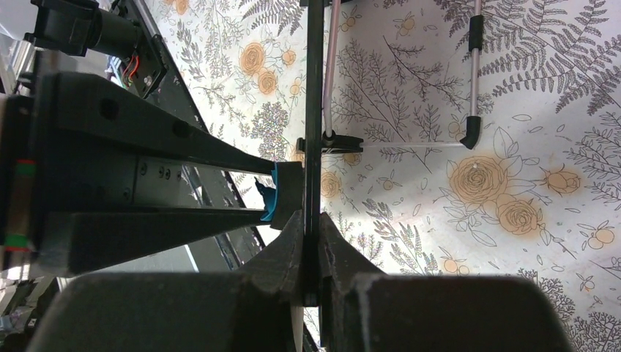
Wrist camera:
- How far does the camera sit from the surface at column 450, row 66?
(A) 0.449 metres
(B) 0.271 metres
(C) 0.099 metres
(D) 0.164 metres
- B
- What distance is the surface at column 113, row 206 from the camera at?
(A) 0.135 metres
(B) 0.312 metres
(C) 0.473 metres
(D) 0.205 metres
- A
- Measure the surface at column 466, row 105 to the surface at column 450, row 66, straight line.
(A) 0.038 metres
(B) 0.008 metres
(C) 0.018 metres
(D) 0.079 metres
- A
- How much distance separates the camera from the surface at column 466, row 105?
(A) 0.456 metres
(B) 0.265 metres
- B
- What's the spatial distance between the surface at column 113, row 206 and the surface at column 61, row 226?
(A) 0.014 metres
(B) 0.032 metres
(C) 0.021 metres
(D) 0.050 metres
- B
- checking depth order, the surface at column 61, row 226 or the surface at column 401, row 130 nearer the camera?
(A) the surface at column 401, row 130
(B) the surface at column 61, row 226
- B
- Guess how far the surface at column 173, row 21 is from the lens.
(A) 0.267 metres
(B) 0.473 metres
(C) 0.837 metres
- B
